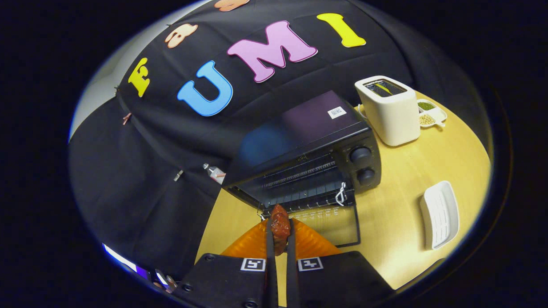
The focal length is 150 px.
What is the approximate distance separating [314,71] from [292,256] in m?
0.745

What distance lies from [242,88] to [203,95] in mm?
225

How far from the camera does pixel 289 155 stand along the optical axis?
24.4cm

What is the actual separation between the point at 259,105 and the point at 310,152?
1.927 feet

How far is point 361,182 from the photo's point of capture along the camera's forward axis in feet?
0.775

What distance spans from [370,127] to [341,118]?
0.064 m

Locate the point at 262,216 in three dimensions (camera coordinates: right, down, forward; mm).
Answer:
(-33, 194, 364)

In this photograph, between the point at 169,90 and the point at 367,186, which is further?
the point at 169,90

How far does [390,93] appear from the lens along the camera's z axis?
0.809ft

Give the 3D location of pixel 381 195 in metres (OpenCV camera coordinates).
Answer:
(0.233, 0.101, 0.240)

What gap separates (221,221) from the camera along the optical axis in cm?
53.6

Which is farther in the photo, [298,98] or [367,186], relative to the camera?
[298,98]

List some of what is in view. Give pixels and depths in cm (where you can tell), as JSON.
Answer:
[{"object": "white ribbed tray", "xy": [440, 215]}, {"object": "orange plate", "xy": [252, 246], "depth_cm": 8.4}, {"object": "white pop-up toaster", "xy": [390, 111], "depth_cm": 23.4}, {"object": "black toaster oven", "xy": [314, 151], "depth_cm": 21.7}, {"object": "table", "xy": [399, 182], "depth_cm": 22.7}, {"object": "wire rack", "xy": [310, 192]}]

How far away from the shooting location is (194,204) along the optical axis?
3.006ft

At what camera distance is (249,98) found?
0.693 m

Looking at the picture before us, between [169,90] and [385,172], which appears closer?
[385,172]

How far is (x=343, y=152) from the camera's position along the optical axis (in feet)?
0.686

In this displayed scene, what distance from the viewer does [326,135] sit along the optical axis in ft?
0.733
